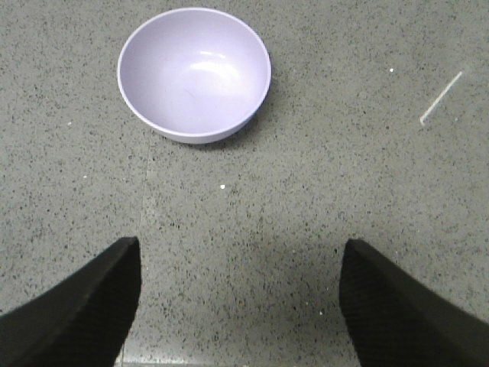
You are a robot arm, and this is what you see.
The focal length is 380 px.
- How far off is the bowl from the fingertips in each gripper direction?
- 4.7cm left; 3.0cm up; 29.4cm forward
